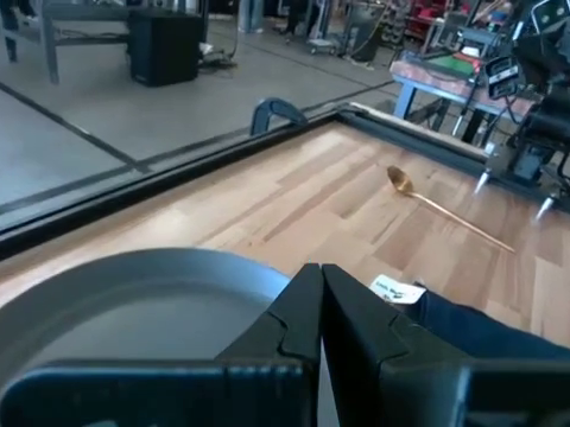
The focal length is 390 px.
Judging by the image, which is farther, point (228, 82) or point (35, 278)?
point (228, 82)

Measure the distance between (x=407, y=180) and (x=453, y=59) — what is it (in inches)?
65.19

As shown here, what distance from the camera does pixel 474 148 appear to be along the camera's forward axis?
0.821 metres

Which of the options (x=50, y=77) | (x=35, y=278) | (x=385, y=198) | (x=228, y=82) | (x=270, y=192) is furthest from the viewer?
(x=228, y=82)

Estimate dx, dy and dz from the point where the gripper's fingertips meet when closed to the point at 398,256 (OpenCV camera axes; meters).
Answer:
(0.118, 0.030, 0.330)

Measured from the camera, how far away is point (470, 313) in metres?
0.351

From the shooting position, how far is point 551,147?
0.605 meters

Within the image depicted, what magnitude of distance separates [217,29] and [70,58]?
2.099 m

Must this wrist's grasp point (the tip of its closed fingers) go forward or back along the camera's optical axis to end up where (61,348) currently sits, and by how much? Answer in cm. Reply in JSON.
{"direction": "forward", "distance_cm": 16.2}

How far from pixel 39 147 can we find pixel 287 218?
222.3 centimetres

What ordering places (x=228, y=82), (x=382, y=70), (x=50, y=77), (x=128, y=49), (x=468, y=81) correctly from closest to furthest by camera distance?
(x=468, y=81)
(x=50, y=77)
(x=128, y=49)
(x=228, y=82)
(x=382, y=70)

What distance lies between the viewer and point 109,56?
13.344ft

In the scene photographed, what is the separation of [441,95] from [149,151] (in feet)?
5.682

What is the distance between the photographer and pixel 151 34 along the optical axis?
3.328m

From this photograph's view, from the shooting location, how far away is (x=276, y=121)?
726mm

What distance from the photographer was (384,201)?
0.548 m

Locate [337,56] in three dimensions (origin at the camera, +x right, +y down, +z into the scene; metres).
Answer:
(0.735, -2.179, 5.314)

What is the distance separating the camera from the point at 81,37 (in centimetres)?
344.2

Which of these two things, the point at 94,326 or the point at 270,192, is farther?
the point at 270,192

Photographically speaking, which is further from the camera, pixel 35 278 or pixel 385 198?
pixel 385 198

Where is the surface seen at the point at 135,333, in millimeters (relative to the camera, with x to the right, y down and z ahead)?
(-113, 91, 291)

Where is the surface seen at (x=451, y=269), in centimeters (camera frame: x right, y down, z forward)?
(19.1, 6.5, 43.5)

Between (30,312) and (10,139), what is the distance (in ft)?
7.832

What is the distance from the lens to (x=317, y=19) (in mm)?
5393

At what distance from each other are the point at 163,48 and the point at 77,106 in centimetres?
104.7

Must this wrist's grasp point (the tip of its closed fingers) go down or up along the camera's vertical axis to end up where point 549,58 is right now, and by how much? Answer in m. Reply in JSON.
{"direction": "up", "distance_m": 0.233}

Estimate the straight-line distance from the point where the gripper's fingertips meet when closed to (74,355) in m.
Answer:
0.239
